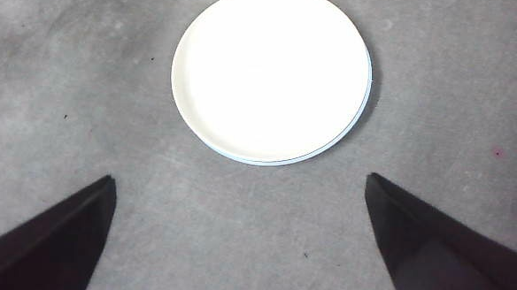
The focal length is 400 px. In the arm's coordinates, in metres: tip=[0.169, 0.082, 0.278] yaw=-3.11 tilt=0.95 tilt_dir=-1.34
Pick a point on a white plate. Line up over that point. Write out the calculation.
White plate: at (269, 71)
Spot straight below the gripper: (320, 285)
Offset right in the image ≈ -0.033 m
Offset up in the image ≈ 0.212 m
Image right, in the arm's axes = (cos(yaw), sin(yaw)) = (cos(-3.11), sin(-3.11)) = (-1.000, -0.032)
Image up, in the arm's axes = (-sin(yaw), cos(yaw)) = (0.032, -1.000)
Move = offset right × image right + offset up × image up = -0.033 × (-1.000, -0.032) + 0.212 × (0.032, -1.000) = (0.040, -0.211) m
New position = tip + move = (0.169, 0.082) + (0.040, -0.211) = (0.209, -0.129) m
Distance to move = √(0.040² + (-0.211)²) = 0.215 m
Already lined up (within 0.02 m)? 0.215 ≥ 0.02, so no
